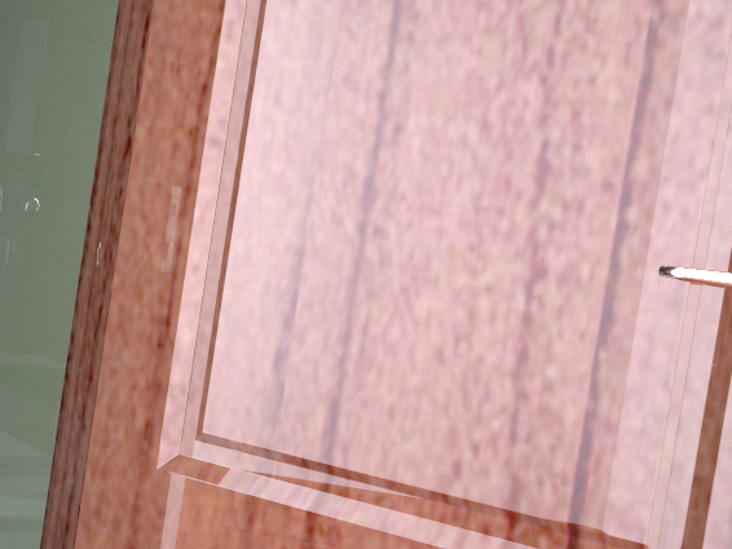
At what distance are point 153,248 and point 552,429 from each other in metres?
0.43

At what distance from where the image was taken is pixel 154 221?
113 centimetres

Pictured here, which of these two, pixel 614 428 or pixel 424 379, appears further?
pixel 424 379

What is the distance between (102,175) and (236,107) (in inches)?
8.1

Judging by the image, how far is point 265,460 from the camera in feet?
3.53

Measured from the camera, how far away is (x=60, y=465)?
1232 millimetres

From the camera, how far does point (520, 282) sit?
3.22 feet

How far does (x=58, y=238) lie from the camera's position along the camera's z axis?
157 cm

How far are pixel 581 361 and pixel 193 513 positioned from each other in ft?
1.32

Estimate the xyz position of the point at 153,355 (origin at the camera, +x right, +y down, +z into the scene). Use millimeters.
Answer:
(-210, 80, 1121)

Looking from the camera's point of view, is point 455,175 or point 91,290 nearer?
point 455,175

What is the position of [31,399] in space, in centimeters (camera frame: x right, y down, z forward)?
(-47, 18, 159)

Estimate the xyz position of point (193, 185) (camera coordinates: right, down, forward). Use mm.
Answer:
(-168, -87, 1109)

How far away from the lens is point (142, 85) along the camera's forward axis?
1.14 meters

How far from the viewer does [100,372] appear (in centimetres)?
115

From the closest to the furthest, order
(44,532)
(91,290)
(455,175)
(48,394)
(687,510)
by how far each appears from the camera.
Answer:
(687,510) < (455,175) < (91,290) < (44,532) < (48,394)

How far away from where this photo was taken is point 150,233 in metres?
1.13

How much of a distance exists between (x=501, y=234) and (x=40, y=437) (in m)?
0.84

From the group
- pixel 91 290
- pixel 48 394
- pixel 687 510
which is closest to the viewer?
pixel 687 510

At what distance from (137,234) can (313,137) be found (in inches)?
8.3

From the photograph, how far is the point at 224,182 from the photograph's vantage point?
111cm

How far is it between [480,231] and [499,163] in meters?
0.06
